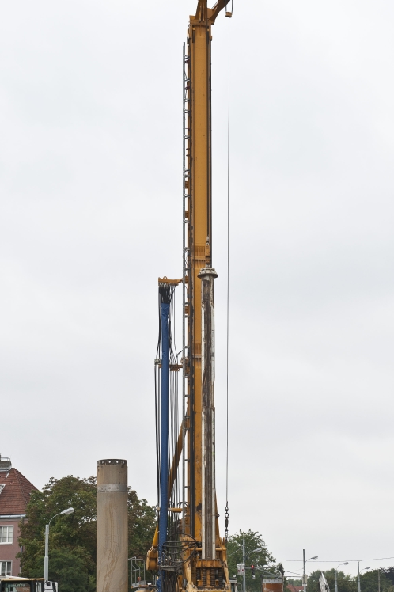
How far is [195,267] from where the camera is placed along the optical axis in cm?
3252

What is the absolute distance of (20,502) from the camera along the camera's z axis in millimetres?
66278

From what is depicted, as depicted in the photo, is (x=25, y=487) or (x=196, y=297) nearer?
(x=196, y=297)

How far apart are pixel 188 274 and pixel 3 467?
145ft

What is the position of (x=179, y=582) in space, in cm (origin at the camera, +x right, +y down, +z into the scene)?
(-56, 945, 3015)

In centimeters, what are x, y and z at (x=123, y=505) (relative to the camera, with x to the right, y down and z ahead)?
(-247, 707, 3097)

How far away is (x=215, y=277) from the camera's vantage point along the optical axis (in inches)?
1200

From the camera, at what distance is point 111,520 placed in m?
30.6

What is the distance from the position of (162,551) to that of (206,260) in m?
10.1

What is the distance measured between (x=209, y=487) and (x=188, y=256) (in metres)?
8.50

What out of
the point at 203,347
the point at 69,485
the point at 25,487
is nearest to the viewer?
the point at 203,347

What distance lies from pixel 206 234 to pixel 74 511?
29945 millimetres

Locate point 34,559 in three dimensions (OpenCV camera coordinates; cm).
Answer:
(-980, 1585, 5516)

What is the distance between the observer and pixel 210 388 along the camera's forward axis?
96.2ft

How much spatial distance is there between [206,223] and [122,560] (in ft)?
39.3

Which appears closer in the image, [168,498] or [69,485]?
[168,498]

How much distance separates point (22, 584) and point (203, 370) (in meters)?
8.74

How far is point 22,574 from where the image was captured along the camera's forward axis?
56.4m

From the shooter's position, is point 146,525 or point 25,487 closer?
point 146,525

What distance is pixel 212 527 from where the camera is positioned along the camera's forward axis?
93.9 feet

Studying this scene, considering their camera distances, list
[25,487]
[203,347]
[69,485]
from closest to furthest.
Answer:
1. [203,347]
2. [69,485]
3. [25,487]

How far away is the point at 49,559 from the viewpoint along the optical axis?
52493 mm

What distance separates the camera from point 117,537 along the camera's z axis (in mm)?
30596
